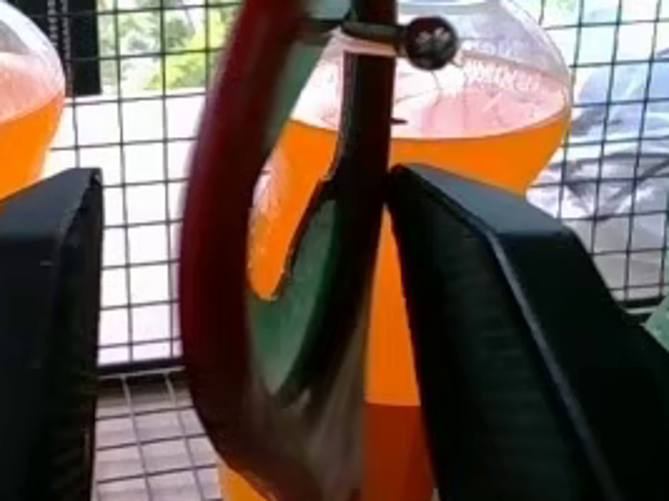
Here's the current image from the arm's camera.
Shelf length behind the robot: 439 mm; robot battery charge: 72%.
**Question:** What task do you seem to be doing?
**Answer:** I seem to be handling a curved dark red and green object in front of a container of orange liquid.

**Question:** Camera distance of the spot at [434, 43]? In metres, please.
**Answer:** about 0.085 meters

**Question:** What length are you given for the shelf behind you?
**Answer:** 439 mm

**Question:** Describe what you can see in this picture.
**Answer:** A blurry, curved dark red and green object is close to the camera between two black gripper fingers, with rounded clear containers of orange liquid and a black wire grid behind it.

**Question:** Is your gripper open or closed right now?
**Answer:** It looks open.

